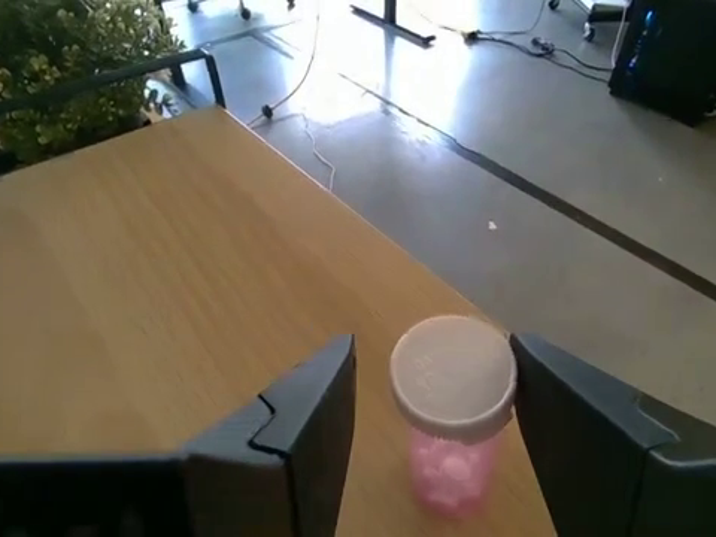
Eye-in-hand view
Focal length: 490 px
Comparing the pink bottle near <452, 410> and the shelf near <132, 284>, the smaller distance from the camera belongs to the pink bottle.
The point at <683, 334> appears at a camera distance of 133 centimeters.
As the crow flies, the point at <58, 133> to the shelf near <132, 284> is 21 centimeters.
